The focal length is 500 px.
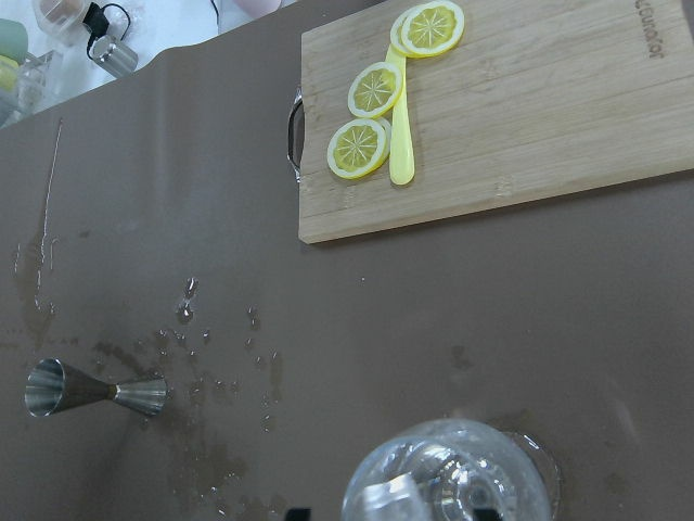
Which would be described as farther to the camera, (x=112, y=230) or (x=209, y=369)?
(x=112, y=230)

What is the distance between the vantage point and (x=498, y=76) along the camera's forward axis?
41.9 cm

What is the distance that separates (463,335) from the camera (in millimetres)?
387

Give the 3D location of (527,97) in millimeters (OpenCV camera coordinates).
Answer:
(144, -130, 403)

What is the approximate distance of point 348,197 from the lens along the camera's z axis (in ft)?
1.474

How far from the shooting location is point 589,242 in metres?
0.366

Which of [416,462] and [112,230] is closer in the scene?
[416,462]

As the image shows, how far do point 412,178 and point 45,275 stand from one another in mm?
503

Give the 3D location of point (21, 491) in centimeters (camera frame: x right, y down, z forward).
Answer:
(-36.1, 25.6, 55.0)

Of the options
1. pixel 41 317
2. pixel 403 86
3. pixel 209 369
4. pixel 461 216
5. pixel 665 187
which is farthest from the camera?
pixel 41 317

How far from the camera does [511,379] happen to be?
0.362 meters

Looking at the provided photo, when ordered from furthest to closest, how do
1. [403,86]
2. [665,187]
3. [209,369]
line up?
[209,369] > [403,86] > [665,187]

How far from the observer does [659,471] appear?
30.9 centimetres

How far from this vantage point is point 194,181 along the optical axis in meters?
0.571

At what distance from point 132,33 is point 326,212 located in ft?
2.303

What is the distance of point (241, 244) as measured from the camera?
51.2 centimetres

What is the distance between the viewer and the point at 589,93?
15.02 inches

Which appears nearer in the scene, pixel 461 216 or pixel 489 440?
pixel 489 440

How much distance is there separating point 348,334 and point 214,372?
14.6 cm

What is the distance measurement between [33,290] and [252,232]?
34.4cm

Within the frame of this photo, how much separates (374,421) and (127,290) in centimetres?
33.3

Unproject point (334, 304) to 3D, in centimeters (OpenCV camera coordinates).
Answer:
(-1.2, 4.0, 44.5)

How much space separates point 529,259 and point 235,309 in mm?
276
